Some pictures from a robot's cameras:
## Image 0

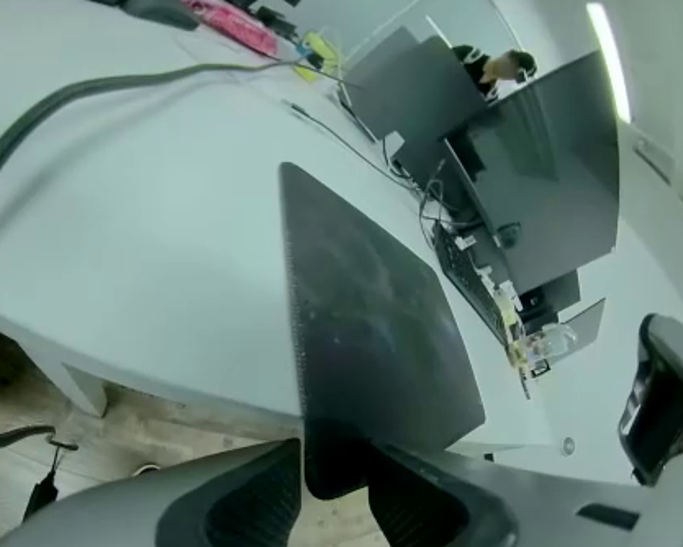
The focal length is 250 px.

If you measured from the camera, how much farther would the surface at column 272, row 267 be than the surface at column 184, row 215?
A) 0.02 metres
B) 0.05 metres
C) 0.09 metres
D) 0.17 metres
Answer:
A
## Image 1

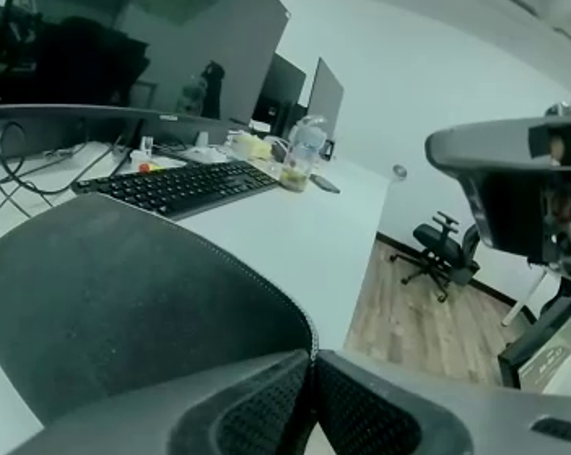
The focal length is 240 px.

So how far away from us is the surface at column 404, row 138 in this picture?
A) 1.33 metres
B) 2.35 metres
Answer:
B
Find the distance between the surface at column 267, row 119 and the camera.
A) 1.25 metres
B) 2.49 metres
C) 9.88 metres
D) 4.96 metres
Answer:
A
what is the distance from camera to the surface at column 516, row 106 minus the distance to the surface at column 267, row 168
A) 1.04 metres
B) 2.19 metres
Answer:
A
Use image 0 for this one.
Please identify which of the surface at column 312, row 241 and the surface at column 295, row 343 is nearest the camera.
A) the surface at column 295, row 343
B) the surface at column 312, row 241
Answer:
A
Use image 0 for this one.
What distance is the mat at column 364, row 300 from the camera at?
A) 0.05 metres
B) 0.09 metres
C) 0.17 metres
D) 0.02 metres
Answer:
C
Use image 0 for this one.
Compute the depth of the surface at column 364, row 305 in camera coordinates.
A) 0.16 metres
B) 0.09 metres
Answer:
A
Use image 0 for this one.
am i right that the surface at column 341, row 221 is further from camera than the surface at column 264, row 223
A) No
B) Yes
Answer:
B
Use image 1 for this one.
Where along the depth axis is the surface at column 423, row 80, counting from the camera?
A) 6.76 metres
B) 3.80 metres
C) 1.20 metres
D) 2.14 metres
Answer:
D
